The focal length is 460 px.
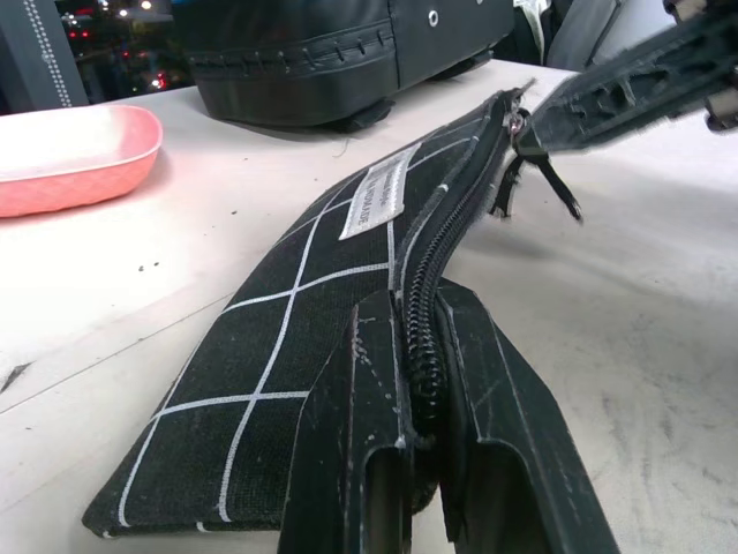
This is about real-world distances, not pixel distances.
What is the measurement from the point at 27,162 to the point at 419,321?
14.55 inches

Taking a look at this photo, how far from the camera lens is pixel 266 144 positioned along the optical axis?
15.30 inches

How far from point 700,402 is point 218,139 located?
1.262ft

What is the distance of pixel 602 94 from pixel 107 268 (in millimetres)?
230

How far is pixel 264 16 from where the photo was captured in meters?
0.342

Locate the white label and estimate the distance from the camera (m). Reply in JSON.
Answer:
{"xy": [379, 194], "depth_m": 0.159}

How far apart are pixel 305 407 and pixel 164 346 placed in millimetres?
136

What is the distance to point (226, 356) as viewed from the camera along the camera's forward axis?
5.77 inches

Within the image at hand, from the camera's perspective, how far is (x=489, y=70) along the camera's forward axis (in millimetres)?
655

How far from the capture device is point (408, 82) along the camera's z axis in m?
0.419

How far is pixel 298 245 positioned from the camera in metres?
0.177

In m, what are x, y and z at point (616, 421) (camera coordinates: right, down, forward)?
(0.079, 0.046, 0.143)

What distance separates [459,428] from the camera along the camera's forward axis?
0.061 metres

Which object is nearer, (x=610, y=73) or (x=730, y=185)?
(x=610, y=73)

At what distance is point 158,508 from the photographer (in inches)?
4.39

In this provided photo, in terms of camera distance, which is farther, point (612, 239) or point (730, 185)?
point (730, 185)

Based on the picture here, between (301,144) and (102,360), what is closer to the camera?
(102,360)

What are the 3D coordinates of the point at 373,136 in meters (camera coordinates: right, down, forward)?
(0.004, -0.125, 0.405)
